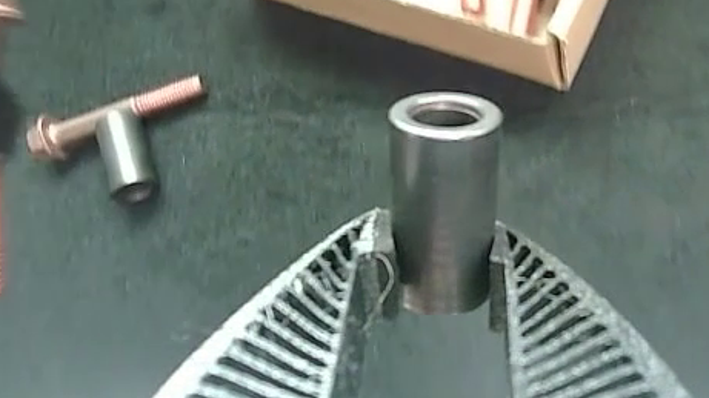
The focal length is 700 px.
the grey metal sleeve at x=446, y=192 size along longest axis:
4.0 cm.
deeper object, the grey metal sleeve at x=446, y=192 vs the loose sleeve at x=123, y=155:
The loose sleeve.
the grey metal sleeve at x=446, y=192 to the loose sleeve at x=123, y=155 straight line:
21.2 cm.
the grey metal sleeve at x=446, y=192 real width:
1.8 cm.
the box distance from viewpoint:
26.7 cm.
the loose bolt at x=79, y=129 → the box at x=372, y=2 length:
13.9 cm.
